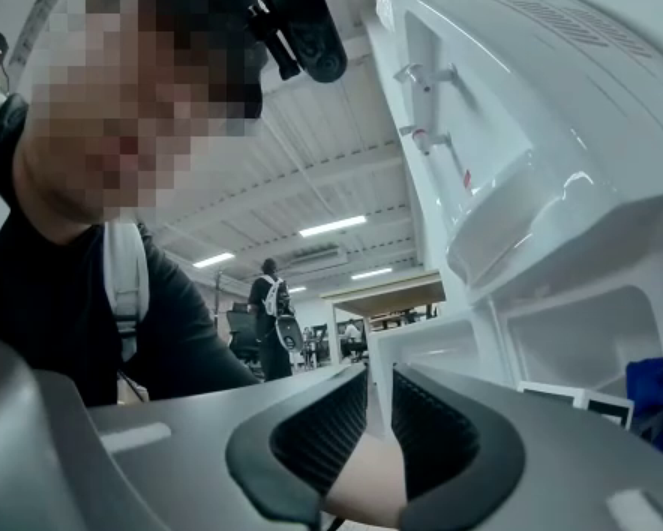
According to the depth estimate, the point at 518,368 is 0.2 meters from the camera.
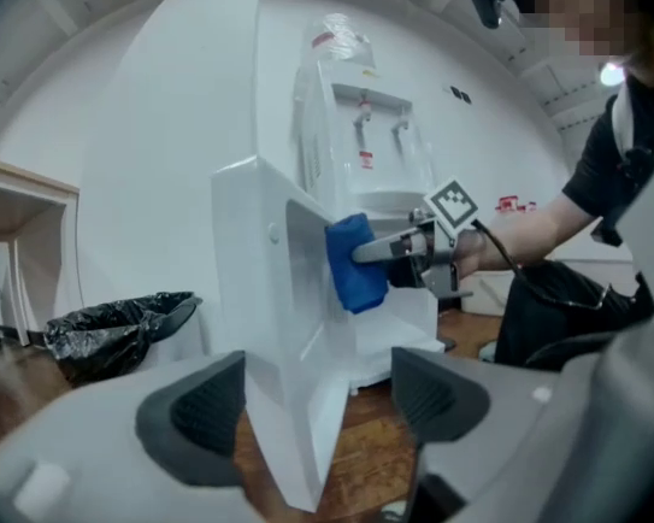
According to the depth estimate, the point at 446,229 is 0.2 meters from the camera.
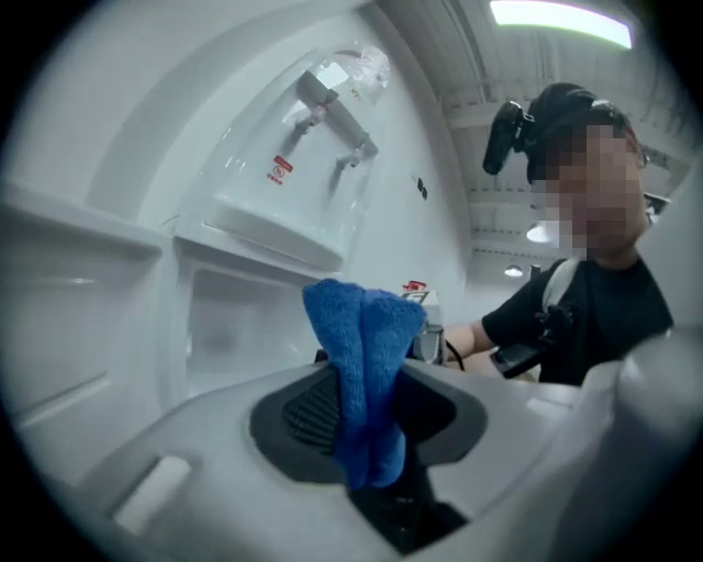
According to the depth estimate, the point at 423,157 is 1.2 meters from the camera.
